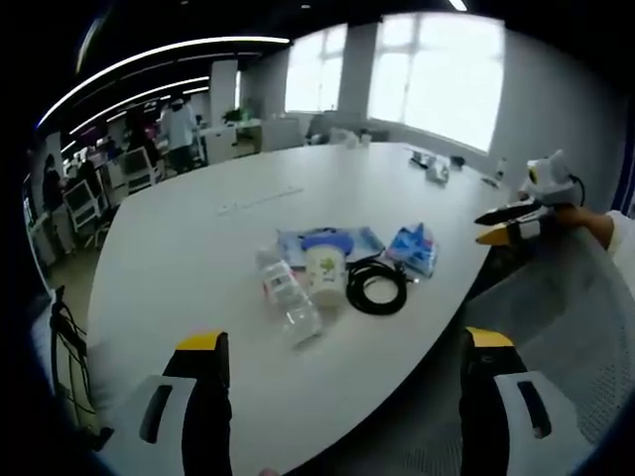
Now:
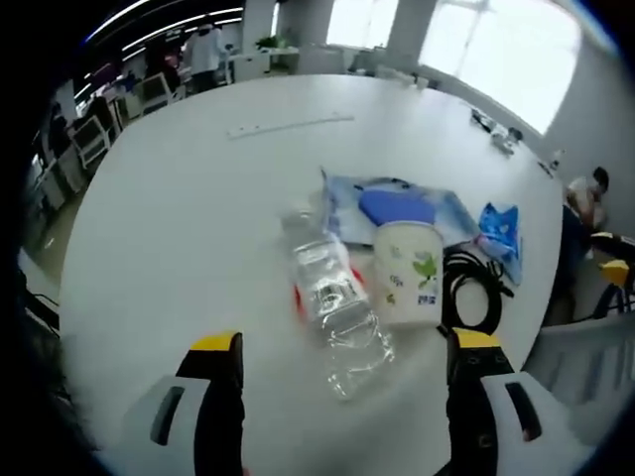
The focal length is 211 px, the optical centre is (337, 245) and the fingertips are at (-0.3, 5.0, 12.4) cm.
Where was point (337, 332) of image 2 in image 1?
[289, 312]
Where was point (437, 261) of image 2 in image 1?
[335, 262]
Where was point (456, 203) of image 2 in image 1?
[368, 233]
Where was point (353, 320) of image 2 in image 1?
[296, 303]
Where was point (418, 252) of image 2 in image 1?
[322, 258]
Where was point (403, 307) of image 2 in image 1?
[316, 285]
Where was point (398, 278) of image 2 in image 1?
[314, 273]
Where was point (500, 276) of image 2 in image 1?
[403, 270]
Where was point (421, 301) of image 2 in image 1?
[324, 281]
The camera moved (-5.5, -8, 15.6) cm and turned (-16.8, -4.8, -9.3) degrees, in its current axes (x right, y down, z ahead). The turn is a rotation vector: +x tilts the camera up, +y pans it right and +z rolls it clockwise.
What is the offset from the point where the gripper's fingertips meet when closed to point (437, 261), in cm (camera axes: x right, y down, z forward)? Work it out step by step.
Match in image 1: (335, 262)
Lens distortion: too large to triangulate
Depth ≈ 16.0 cm
Right of the camera ≈ 8.2 cm
Down from the camera ≈ 1.3 cm
From the fingertips = (right, down, depth) − fingertips = (8.2, 1.3, 16.0) − (-0.3, 5.0, 12.4) = (8.5, -3.7, 3.6) cm
Between the fingers? no
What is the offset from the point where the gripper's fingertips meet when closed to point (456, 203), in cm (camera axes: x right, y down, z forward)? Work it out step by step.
Match in image 1: (368, 233)
Lens distortion: too large to triangulate
Depth ≈ 27.5 cm
Right of the camera ≈ 17.8 cm
Down from the camera ≈ -6.2 cm
From the fingertips = (right, down, depth) − fingertips = (17.8, -6.2, 27.5) − (-0.3, 5.0, 12.4) = (18.1, -11.2, 15.1) cm
Between the fingers? no
